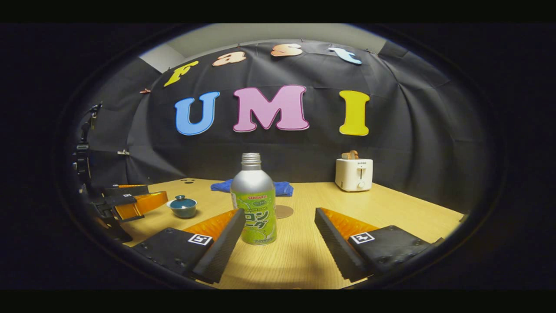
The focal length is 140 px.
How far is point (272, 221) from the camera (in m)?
0.199
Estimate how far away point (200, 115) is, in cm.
62.1
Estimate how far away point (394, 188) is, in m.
0.627
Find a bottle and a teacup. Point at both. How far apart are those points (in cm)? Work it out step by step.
Bottle: at (254, 202), depth ≈ 17.4 cm
Teacup: at (183, 206), depth ≈ 25.9 cm
Difference across the image ≈ 21.1 cm
Depth difference = 25.9 - 17.4 = 8.5 cm
Straight-line distance = sqrt(difference across the image^2 + depth difference^2) = sqrt(21.1^2 + 8.5^2) = 22.7 cm
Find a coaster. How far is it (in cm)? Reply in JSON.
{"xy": [284, 211], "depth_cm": 35.6}
